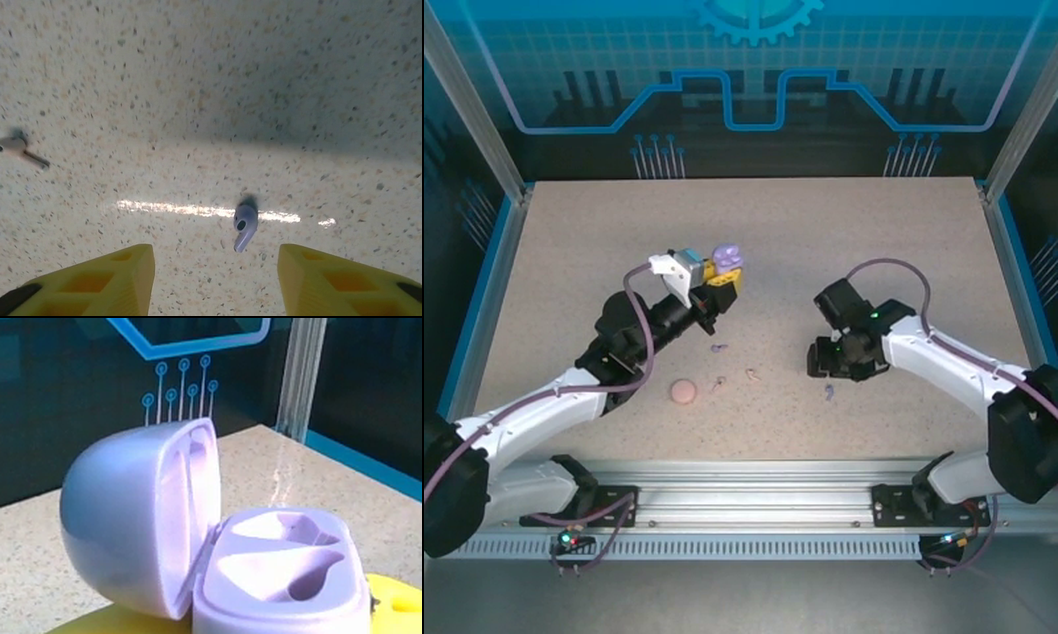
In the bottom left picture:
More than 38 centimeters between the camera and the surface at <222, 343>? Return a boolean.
True
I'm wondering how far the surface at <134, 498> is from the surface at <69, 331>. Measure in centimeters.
58.7 centimeters.
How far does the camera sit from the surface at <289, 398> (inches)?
35.3 inches.
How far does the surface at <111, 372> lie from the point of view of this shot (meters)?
0.664 meters.
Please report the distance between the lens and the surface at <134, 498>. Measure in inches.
2.3 inches.
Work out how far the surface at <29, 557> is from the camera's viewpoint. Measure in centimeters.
57.2 centimeters.
